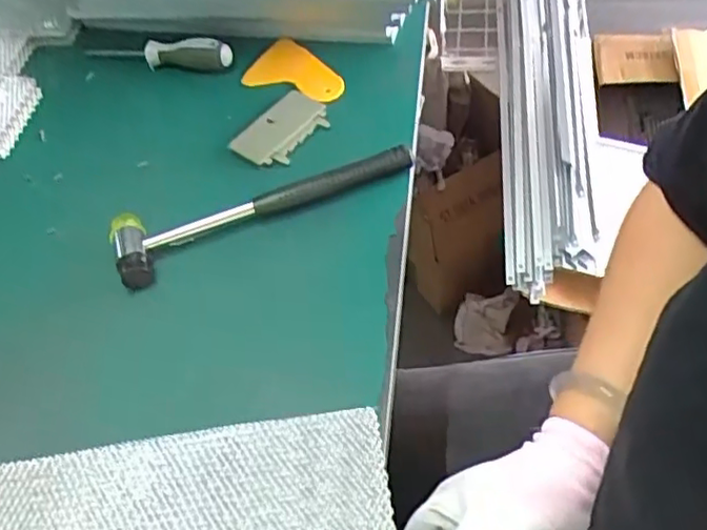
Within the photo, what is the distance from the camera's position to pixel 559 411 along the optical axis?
422mm

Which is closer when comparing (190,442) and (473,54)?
(190,442)

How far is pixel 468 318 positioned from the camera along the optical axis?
1229mm

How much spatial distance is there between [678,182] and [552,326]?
85.7 centimetres

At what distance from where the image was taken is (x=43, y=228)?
22.12 inches

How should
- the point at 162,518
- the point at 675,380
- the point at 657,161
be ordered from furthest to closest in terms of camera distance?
1. the point at 657,161
2. the point at 162,518
3. the point at 675,380

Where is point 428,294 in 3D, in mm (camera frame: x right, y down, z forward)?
(145, 58, 1304)

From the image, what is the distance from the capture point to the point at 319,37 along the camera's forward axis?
65.8cm

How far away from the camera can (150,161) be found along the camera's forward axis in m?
0.584

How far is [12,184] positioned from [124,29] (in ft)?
0.628

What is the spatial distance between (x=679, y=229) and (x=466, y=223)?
2.733 ft

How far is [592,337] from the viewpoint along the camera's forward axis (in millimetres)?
425

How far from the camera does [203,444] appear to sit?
1.375 feet

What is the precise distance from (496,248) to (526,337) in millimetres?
170

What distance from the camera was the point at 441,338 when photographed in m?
1.370

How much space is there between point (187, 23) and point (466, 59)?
42.9cm

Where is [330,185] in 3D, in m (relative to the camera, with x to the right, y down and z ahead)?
(-0.018, -0.063, 0.534)

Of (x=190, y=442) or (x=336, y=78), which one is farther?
(x=336, y=78)

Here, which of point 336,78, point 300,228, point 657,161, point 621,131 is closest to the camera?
point 657,161

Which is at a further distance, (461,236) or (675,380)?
(461,236)

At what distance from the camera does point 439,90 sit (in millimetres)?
1374

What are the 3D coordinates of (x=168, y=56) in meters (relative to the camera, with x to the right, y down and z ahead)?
(-0.175, -0.197, 0.638)

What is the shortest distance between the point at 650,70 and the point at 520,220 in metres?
0.558
